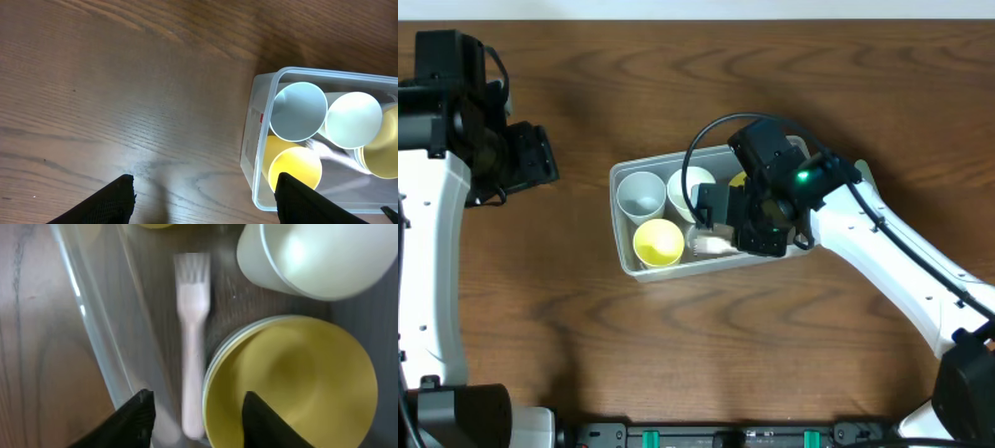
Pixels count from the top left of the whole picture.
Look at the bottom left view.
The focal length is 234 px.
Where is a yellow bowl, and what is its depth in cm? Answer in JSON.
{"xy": [290, 390], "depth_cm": 20.2}
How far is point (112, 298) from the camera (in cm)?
19.9
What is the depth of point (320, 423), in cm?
18.6
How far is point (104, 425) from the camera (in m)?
0.07
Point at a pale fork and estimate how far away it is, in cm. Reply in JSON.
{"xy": [193, 339], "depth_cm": 20.5}
